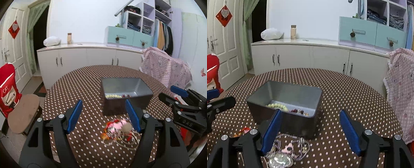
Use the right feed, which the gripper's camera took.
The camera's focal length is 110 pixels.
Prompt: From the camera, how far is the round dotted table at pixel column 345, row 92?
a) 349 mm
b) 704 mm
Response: a

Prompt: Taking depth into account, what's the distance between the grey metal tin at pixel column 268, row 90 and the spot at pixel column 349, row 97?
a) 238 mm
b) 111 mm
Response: a

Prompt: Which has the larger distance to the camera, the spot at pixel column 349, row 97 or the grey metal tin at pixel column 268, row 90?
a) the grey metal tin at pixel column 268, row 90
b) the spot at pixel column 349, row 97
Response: b

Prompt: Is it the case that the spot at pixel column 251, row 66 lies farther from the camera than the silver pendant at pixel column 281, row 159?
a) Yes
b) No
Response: a

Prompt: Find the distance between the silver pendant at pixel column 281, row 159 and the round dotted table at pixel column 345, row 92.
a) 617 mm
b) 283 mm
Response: b

